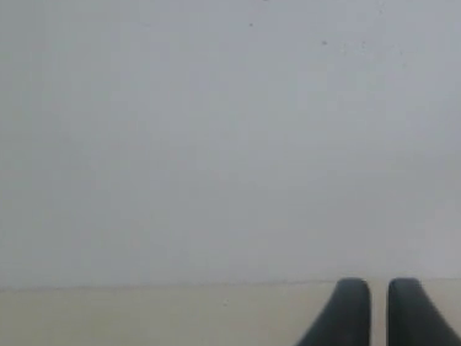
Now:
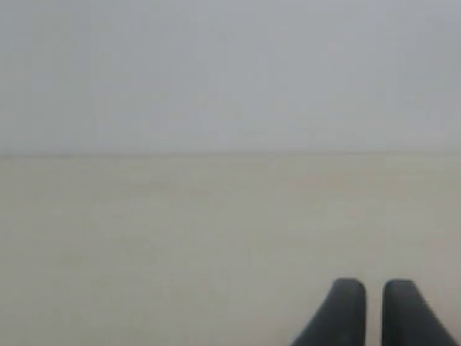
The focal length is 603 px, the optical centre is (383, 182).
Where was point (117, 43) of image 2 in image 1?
[61, 180]
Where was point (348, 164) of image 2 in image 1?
[291, 298]
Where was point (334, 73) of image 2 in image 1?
[282, 208]
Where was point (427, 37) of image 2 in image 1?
[373, 177]
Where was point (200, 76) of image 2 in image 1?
[145, 211]
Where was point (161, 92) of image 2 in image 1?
[103, 226]
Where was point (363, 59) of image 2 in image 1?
[310, 196]
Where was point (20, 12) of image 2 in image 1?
out of view
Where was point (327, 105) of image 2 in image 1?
[273, 238]
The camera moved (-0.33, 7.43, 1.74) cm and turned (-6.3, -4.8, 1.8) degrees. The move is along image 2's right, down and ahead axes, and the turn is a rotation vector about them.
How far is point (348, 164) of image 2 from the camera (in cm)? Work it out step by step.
Same point in image 1: (291, 298)
Lens distortion: small
Corrected for the turn = (291, 298) rotated by (6.3, 4.8, -1.8) degrees = (346, 232)
Disparity in y = 232 - 164 = 68 px
Pixels from centre = 232 - 182 = 50 px
Depth = (focal length · move down - pixels from centre · move ahead) / disparity = (603 · 7.43 - 50 · 1.74) / 68 = (4480.29 - 87) / 68 = 4393.29 / 68 = 64.6 cm
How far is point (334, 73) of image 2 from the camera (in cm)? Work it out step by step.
Same point in image 1: (282, 208)
Lens distortion: small
Corrected for the turn = (282, 208) rotated by (6.3, 4.8, -1.8) degrees = (333, 144)
Disparity in y = 144 - 73 = 71 px
Pixels from centre = 144 - 182 = -38 px
Depth = (focal length · move down - pixels from centre · move ahead) / disparity = (603 · 7.43 - (-38) · 1.74) / 71 = (4480.29 - (-66.12)) / 71 = 4546.41 / 71 = 64.0 cm
